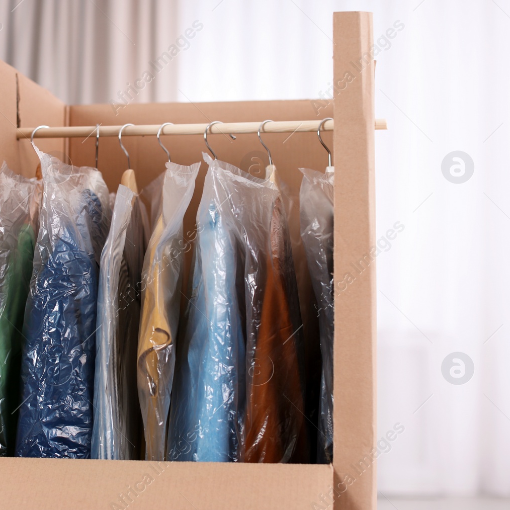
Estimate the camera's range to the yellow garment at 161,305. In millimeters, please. Estimated at 1277mm.
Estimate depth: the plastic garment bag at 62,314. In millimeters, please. About 1286mm.
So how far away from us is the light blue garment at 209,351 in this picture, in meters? Roughly 1.27m.
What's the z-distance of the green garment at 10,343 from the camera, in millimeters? The depth is 1328mm.
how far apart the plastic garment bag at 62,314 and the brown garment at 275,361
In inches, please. Looks like 14in.
